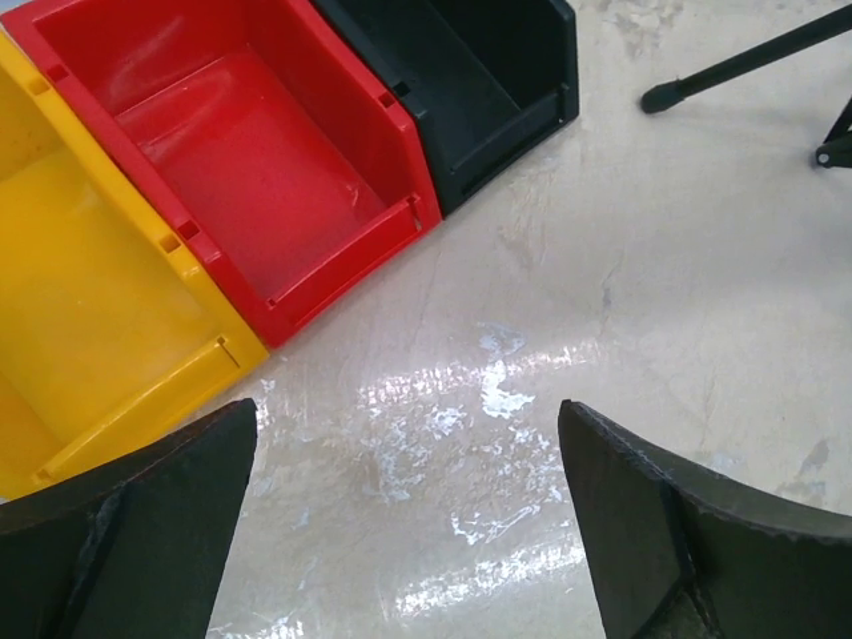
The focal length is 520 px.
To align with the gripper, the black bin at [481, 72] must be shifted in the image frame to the left.
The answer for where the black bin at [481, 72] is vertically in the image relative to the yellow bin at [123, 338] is up.
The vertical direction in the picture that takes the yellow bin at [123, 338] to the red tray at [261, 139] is up.
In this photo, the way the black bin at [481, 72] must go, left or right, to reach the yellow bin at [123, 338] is left.
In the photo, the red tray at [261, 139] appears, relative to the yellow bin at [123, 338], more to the right.
